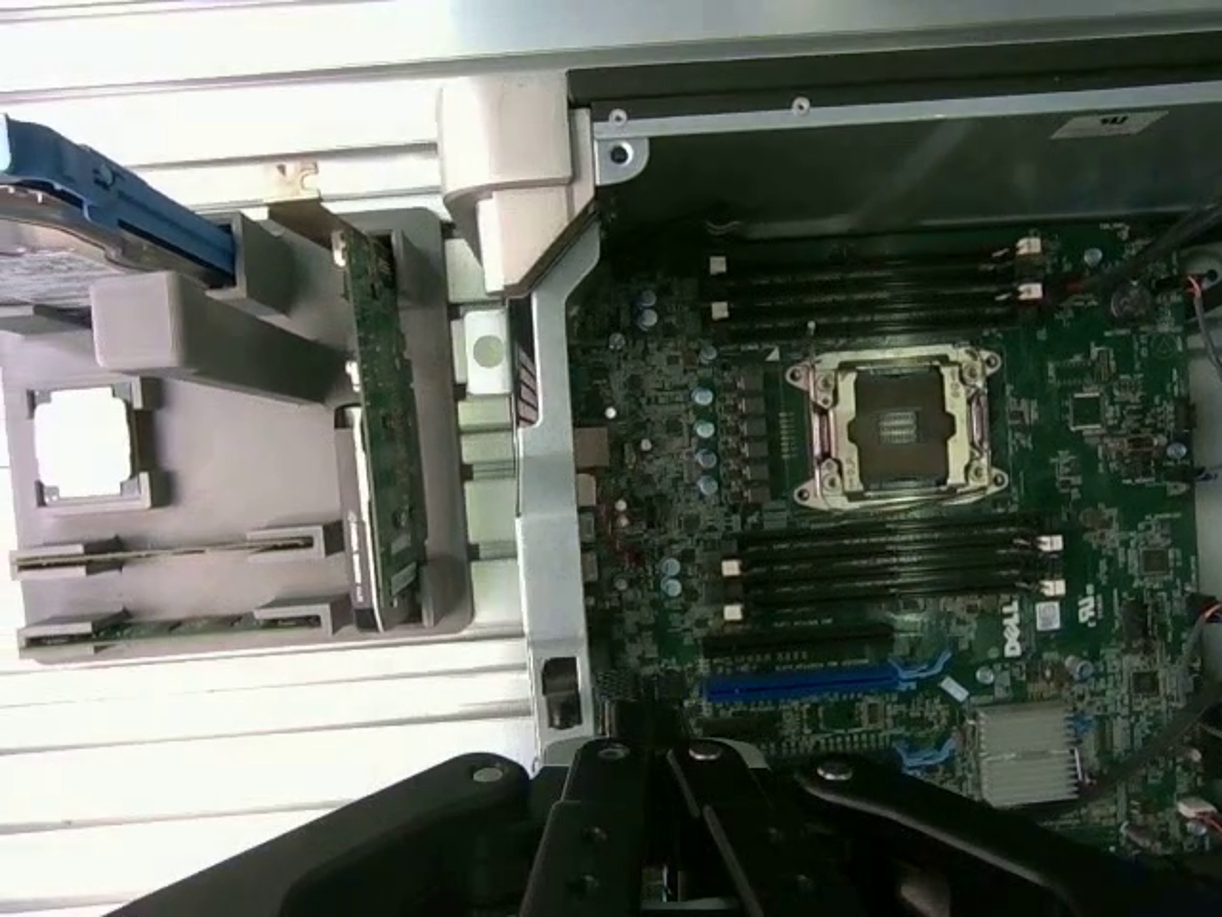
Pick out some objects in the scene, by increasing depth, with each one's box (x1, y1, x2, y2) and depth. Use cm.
green expansion card: [334, 229, 426, 629], 30.0 cm
green expansion card: [571, 224, 1209, 852], 35.4 cm

